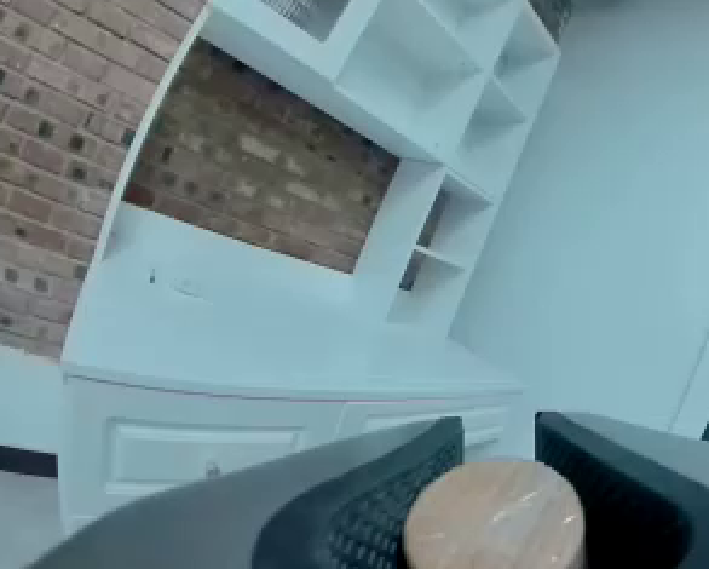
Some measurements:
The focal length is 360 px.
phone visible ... no
white desk pixel ... (233,359)
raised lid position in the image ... not found
depth at the spot at (393,98) (centimetres) ... 108.7
